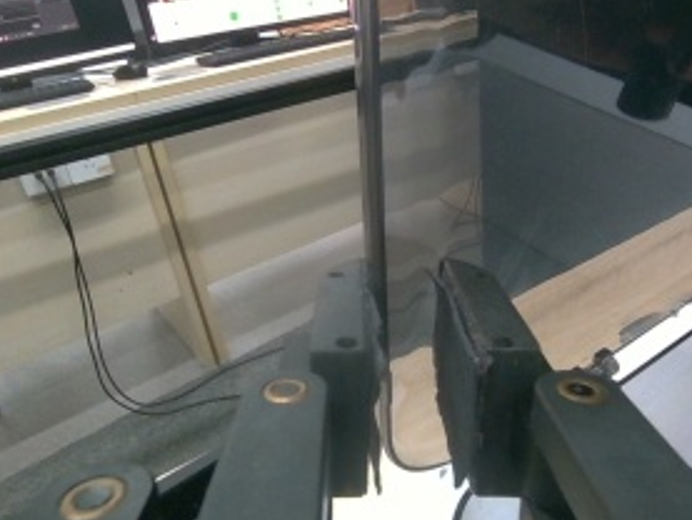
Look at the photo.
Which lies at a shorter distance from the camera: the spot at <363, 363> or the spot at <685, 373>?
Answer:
The spot at <363, 363>
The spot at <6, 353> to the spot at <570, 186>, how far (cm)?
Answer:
Approx. 128.5 centimetres
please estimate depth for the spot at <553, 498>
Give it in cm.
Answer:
Approx. 7.1 centimetres
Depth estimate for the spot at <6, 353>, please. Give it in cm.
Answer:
Approx. 114.5 centimetres
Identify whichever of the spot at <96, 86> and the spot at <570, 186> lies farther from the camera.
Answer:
The spot at <96, 86>
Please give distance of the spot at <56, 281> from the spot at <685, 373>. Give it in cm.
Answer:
Approx. 121.2 centimetres
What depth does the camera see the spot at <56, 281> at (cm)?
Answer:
Approx. 114.6 centimetres
